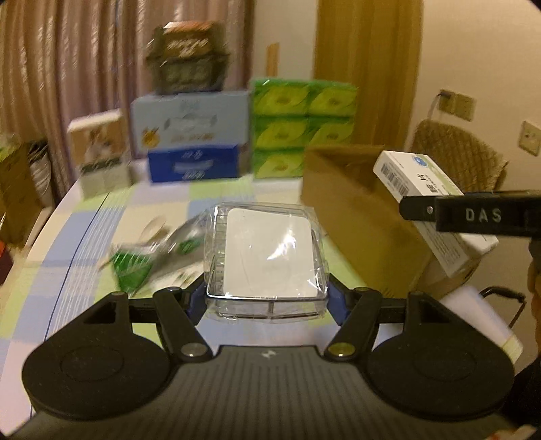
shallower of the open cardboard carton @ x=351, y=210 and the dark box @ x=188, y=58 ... The open cardboard carton
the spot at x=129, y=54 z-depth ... 42.0 in
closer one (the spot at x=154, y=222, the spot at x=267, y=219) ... The spot at x=267, y=219
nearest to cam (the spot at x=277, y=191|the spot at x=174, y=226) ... The spot at x=174, y=226
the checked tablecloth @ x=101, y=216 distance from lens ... 17.9 in
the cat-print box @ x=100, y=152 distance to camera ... 18.7 in
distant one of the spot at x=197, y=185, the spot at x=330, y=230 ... The spot at x=197, y=185
